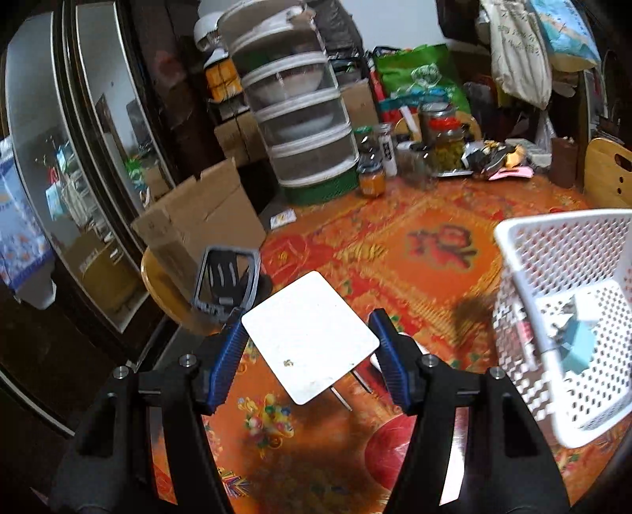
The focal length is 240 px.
Question: Depth order question: does the surface at (298, 307) come after the red patterned table at pixel (415, 257) going away from the camera? True or false? (Use "absent" if it's out of view.)
Answer: False

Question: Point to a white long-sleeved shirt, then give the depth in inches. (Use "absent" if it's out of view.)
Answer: absent

Question: From this vantage point, how far off is the surface at (468, 388) in inches? Leave out the unit.
Answer: 2.3

